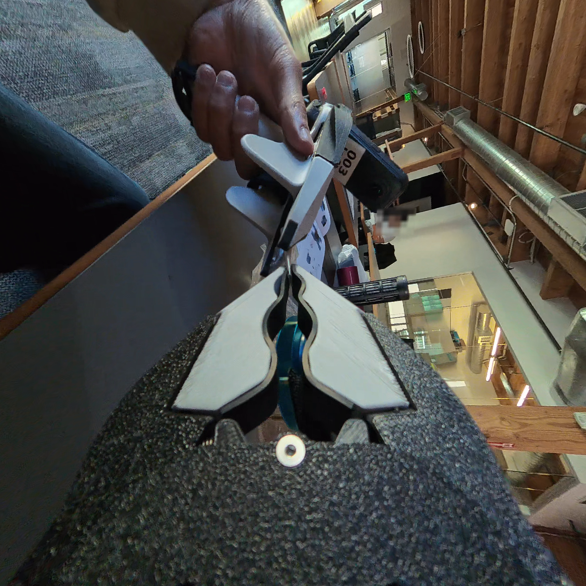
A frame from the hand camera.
how far away is the black ribbed grip located at (x=372, y=290) from the camera in this shot 0.562 meters.
Need the closer of point (x=523, y=118) and point (x=25, y=281) to the camera. Point (x=25, y=281).
How far is point (x=548, y=95) from me, looking through this camera? 3.332 meters.
Would you say point (x=149, y=186) sits under 0.54 meters away from the camera? No.
